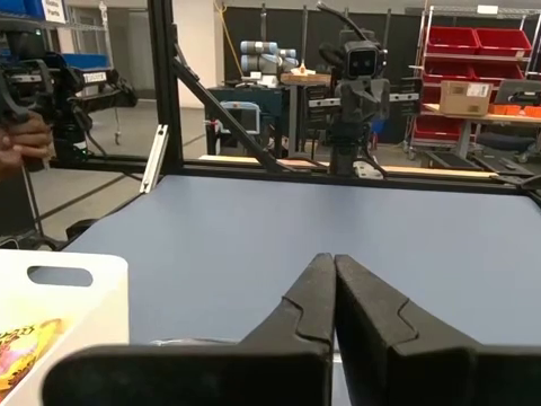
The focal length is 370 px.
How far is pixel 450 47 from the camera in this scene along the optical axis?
3.71 meters

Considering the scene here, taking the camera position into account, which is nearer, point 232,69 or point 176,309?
point 176,309

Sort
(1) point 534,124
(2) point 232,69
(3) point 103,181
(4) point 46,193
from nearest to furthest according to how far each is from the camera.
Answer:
(1) point 534,124 → (4) point 46,193 → (3) point 103,181 → (2) point 232,69

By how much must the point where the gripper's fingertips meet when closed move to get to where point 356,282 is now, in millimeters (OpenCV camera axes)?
(0, -1, -24)

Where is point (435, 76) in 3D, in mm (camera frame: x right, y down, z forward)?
(1779, -1364, 3790)

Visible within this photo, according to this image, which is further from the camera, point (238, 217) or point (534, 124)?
point (534, 124)

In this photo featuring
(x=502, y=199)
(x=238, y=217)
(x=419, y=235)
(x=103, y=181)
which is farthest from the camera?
(x=103, y=181)

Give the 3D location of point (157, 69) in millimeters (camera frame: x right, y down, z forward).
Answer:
(-216, -258, 727)

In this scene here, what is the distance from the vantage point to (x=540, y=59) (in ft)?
11.82

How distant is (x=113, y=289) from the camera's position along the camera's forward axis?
27.5 cm

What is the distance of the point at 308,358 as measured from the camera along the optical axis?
3.5 cm

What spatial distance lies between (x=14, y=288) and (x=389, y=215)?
49.5 centimetres

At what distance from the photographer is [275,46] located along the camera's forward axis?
2697 mm

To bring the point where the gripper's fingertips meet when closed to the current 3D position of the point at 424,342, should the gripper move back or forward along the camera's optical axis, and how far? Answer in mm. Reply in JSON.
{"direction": "back", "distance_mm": 50}

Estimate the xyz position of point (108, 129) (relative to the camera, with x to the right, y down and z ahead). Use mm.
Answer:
(-1897, -872, 4504)

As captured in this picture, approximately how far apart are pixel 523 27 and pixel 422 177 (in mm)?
4149

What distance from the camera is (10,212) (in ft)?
7.24

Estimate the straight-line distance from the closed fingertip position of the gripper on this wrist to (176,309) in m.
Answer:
0.30

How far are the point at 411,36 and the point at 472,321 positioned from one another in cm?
451.2

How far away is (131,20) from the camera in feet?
14.37

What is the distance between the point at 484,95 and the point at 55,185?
3.49m

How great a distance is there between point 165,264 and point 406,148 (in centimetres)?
337.5

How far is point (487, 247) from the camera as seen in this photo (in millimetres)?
492

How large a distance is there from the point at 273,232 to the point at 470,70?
4.07 meters

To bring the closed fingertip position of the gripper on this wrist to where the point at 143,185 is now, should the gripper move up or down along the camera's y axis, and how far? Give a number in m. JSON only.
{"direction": "up", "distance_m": 0.052}

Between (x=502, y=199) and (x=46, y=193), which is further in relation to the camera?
(x=46, y=193)

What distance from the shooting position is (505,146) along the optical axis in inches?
129.01
